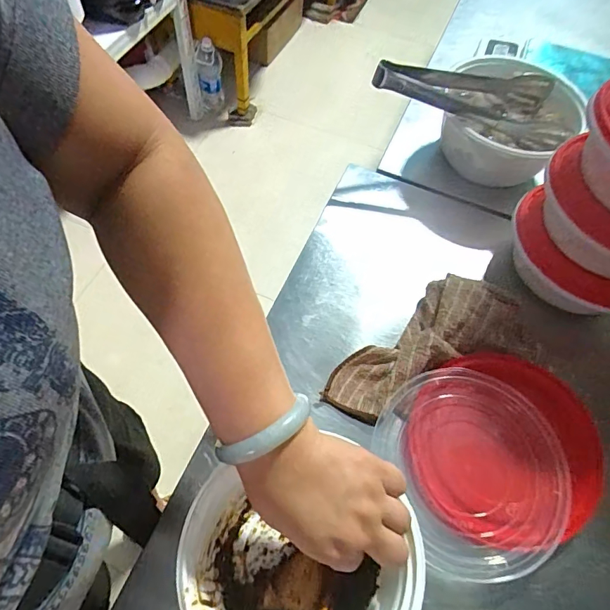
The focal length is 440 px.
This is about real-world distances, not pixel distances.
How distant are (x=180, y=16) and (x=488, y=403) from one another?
5.496ft

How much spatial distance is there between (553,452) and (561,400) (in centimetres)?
4.9

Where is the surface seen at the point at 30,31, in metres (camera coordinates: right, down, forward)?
(-0.111, -0.111, 0.179)

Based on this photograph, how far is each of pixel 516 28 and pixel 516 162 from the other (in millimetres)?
455

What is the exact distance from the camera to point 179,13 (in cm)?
152.0

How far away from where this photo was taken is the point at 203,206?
265 mm

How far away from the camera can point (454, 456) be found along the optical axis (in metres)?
0.39

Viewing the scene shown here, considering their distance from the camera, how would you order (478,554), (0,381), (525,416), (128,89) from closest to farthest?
(0,381), (128,89), (478,554), (525,416)

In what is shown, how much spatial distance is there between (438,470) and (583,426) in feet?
0.46

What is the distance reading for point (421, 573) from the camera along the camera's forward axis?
1.011 ft

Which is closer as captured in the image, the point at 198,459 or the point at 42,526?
the point at 42,526

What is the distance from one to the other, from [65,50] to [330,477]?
268 millimetres

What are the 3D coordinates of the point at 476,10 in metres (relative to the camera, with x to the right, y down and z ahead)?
(0.277, -0.474, 0.710)

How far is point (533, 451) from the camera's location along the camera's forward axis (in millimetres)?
395

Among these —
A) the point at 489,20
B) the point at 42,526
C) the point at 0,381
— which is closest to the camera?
the point at 0,381

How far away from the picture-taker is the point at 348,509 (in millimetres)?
282

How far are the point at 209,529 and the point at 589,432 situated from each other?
338 millimetres

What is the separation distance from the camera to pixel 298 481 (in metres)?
0.28

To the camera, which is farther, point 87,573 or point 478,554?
point 478,554

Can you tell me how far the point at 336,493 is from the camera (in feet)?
0.92

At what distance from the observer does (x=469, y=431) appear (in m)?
0.40

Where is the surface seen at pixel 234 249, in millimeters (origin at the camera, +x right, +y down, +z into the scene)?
(-45, -35, 281)

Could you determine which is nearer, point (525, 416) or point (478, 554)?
point (478, 554)
